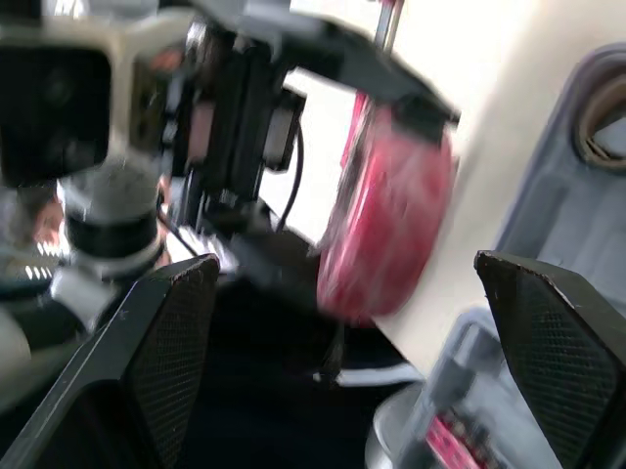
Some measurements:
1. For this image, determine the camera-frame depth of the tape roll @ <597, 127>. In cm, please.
16.7 centimeters
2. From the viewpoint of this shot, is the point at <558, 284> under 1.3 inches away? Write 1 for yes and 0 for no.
0
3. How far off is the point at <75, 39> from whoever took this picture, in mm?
114 millimeters
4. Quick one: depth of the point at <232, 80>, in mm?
130 millimeters
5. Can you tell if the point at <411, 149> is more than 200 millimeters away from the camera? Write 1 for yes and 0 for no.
0
